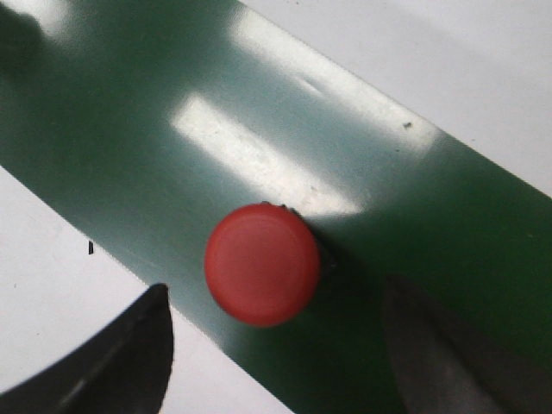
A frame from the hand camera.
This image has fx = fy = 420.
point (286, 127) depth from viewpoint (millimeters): 213
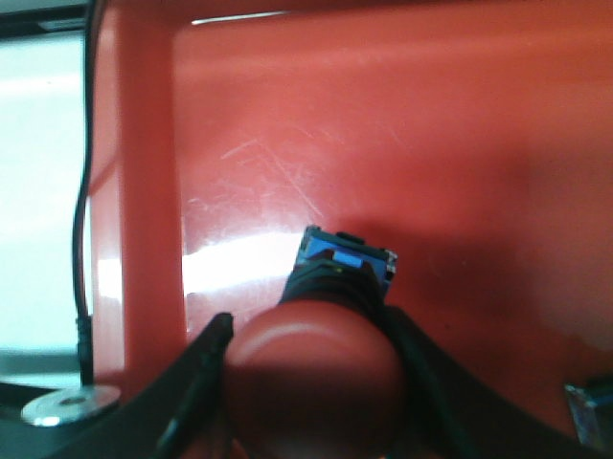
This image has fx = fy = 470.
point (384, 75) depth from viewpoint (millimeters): 198
